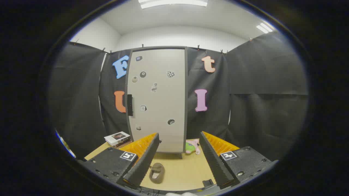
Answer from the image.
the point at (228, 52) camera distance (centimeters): 96.9
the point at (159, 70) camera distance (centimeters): 50.6
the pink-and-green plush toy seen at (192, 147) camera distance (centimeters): 68.2
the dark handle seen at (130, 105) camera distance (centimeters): 50.8
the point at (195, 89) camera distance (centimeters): 106.4
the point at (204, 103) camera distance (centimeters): 105.5
